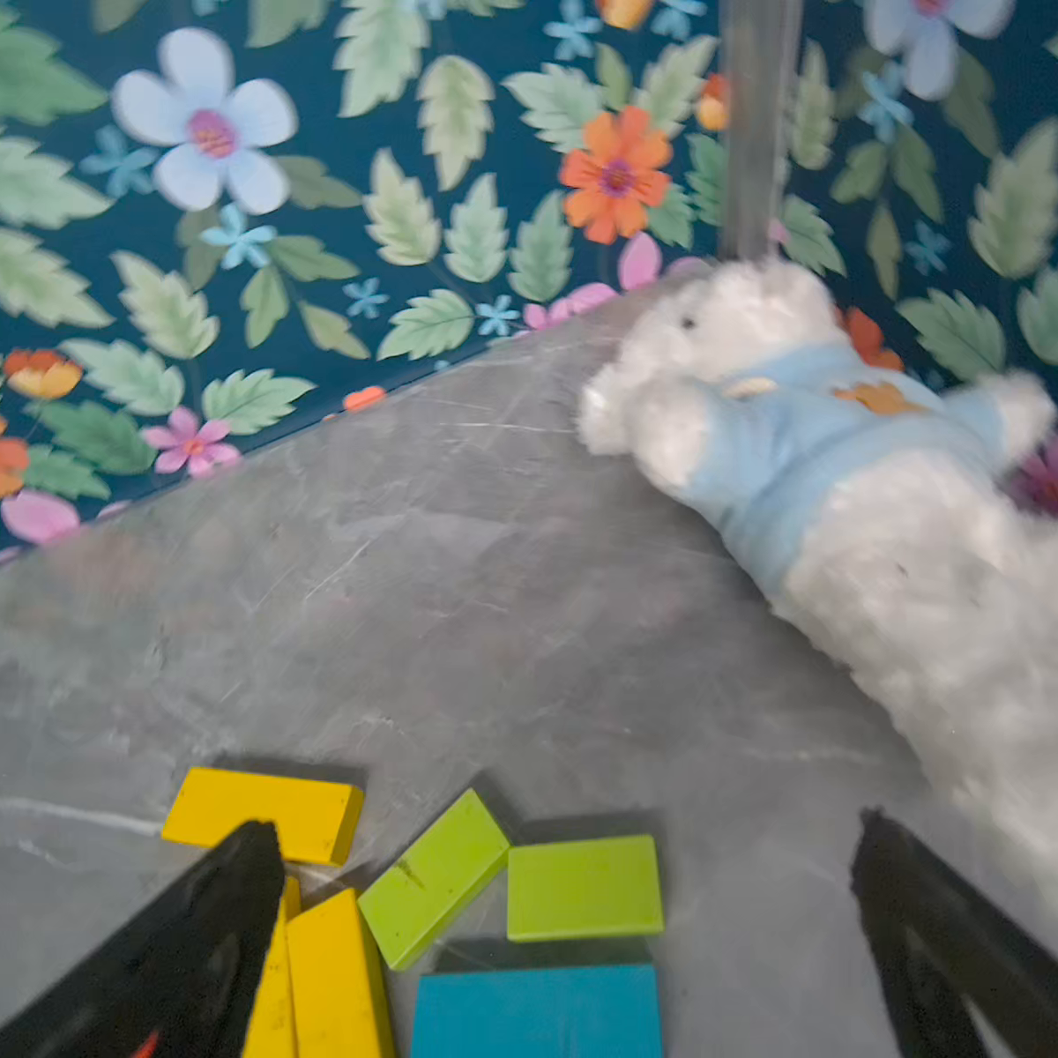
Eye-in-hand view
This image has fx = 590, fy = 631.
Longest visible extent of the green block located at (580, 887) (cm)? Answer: 6.1
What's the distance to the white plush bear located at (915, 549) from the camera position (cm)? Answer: 19.0
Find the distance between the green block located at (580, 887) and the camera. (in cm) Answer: 23.4
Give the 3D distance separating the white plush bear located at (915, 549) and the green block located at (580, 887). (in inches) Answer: 6.7
